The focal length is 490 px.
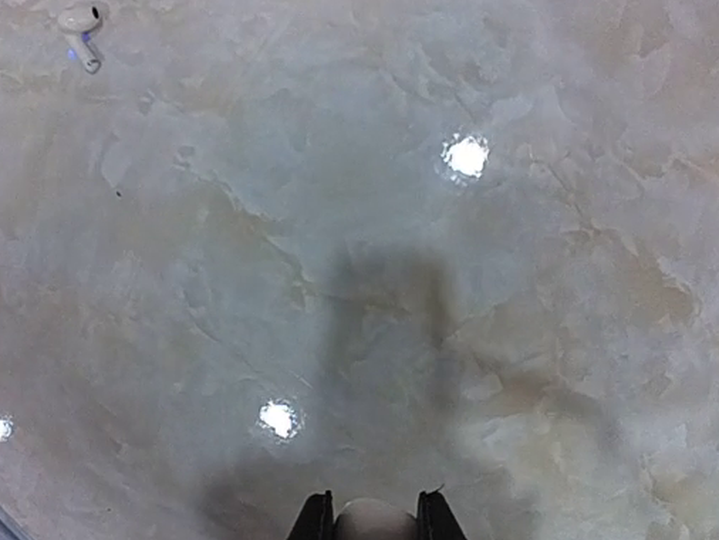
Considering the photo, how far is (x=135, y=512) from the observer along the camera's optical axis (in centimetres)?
17.7

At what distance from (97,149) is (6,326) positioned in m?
0.094

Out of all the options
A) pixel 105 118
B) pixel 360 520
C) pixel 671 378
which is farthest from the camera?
pixel 105 118

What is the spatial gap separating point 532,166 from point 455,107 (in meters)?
0.031

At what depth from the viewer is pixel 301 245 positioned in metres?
0.158

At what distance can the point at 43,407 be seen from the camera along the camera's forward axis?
180 millimetres

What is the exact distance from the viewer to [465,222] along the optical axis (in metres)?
0.150

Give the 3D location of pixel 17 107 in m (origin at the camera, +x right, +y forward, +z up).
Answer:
(-0.153, 0.172, 0.072)

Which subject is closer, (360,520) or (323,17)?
(360,520)

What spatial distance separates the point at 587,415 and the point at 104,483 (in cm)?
19.7

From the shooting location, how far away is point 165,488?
174 mm

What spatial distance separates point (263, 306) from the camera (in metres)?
0.161

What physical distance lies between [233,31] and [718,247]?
0.188m

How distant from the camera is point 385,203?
0.502 feet

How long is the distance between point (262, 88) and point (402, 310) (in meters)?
0.088

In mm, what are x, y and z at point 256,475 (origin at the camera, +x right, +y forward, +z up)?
(-38, 167, -76)

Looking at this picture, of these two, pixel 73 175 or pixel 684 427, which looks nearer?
pixel 684 427

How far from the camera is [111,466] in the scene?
6.97 inches

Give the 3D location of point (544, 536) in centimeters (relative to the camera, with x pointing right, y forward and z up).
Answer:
(6.9, 15.4, -10.0)

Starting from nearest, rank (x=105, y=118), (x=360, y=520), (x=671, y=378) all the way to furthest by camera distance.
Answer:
(x=360, y=520) → (x=671, y=378) → (x=105, y=118)

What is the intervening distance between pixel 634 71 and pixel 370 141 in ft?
0.312

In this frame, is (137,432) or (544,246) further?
(137,432)

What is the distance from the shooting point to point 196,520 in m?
0.173
